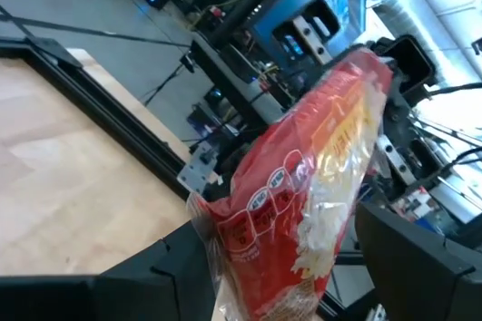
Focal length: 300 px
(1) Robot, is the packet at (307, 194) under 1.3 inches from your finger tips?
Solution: yes
